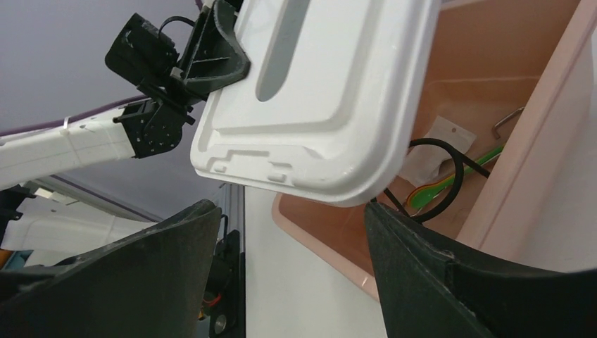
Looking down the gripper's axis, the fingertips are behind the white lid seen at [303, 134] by 0.05 meters.
